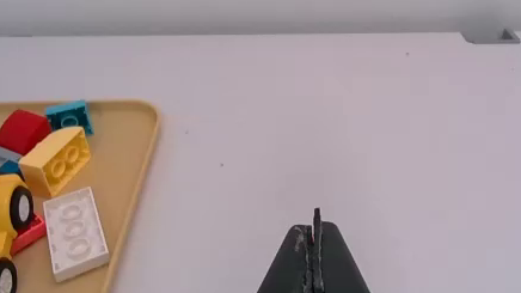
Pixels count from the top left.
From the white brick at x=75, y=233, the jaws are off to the right as seen in the photo.
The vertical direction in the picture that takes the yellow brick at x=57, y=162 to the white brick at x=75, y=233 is down.
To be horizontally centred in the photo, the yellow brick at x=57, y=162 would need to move right.
